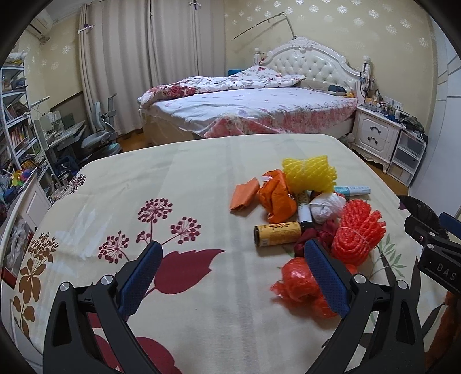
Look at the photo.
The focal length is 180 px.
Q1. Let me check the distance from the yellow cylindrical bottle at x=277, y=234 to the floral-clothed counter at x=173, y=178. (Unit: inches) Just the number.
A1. 8.3

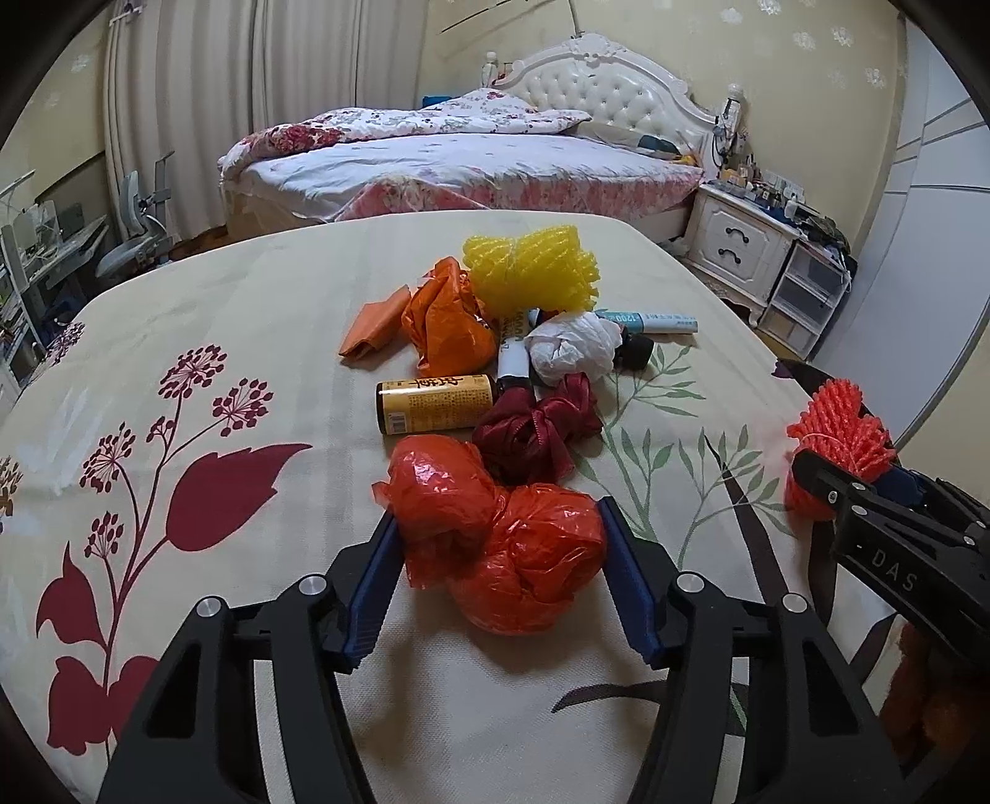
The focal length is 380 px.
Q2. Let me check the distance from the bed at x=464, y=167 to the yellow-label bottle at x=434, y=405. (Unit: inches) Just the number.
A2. 26.6

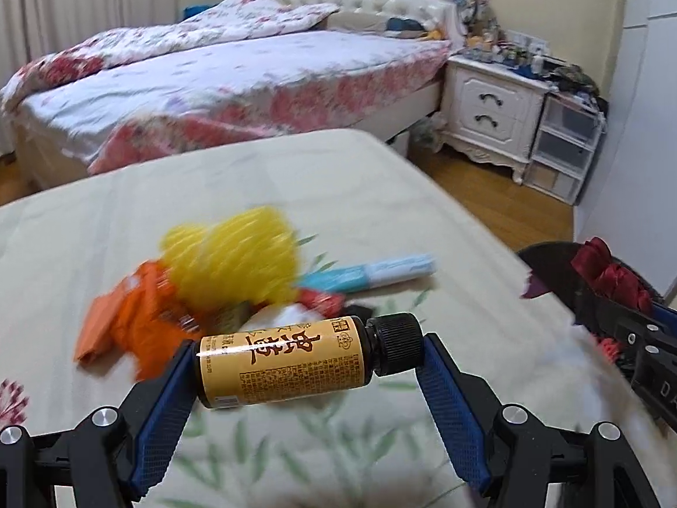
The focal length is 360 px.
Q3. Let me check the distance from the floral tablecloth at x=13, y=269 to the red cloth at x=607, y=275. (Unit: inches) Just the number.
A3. 17.4

